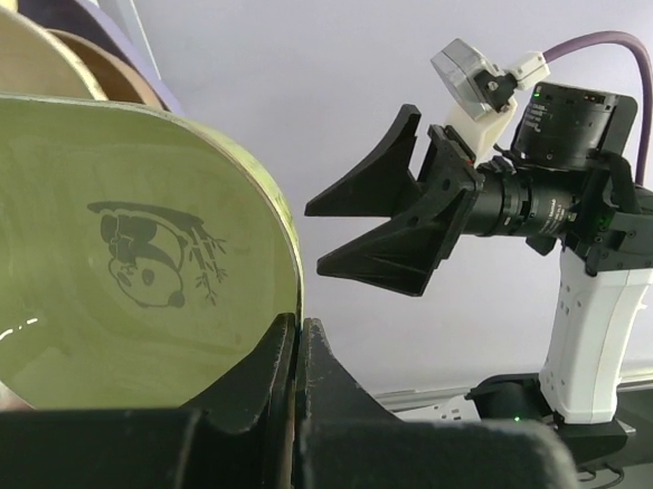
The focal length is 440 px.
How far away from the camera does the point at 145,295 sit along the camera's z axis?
0.656ft

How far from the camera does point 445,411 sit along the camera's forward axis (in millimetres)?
500

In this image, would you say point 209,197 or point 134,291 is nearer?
point 209,197

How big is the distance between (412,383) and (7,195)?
79.7 cm

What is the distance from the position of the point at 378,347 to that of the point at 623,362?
0.465 meters

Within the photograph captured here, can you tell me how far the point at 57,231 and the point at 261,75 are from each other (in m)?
0.428

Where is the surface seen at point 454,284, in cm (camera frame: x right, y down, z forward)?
(21.4, 6.7, 73.0)

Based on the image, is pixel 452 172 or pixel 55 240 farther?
pixel 452 172

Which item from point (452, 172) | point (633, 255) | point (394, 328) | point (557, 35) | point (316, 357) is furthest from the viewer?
point (394, 328)

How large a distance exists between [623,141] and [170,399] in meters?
0.355

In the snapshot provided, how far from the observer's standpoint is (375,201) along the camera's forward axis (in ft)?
1.250

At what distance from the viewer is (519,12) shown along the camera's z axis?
1.695 feet

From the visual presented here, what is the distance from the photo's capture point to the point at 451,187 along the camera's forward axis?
27.4 centimetres

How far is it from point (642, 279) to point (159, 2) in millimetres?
583

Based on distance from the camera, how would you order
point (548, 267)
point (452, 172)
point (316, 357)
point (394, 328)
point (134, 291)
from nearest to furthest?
1. point (316, 357)
2. point (134, 291)
3. point (452, 172)
4. point (548, 267)
5. point (394, 328)

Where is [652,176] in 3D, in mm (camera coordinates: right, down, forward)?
(462, -96, 616)

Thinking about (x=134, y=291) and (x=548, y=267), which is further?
(x=548, y=267)

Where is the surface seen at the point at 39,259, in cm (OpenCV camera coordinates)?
(-12.8, 0.7, 19.2)

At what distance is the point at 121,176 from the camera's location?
18.1 cm

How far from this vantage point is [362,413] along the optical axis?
7.4 cm

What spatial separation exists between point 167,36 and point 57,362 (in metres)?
0.469

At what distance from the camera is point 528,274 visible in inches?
28.12

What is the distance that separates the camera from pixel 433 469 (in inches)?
1.22
